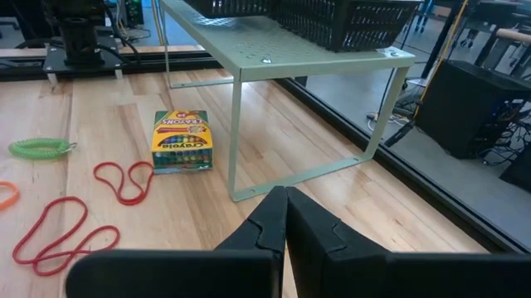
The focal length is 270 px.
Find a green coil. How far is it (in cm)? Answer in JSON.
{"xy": [34, 148], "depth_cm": 33.2}
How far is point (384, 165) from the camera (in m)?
0.39
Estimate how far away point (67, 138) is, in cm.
35.7
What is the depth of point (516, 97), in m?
1.75
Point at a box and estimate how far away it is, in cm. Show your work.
Pixel: (181, 145)
Endpoints: (151, 142), (212, 140)
Size in the image = sqrt((212 - 151)**2 + (142 - 140)**2) = 61 px
True size ~ 7.3 cm
Depth = focal length * true size / size in the image = 270 * 7.3 / 61 = 32.3 cm
